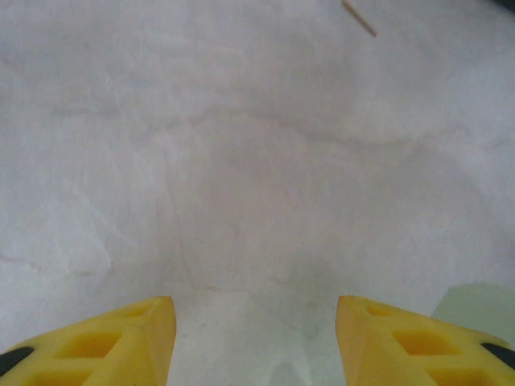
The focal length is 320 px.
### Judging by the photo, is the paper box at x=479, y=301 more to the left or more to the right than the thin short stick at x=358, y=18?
right

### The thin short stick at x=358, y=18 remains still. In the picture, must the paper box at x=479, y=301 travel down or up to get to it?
up

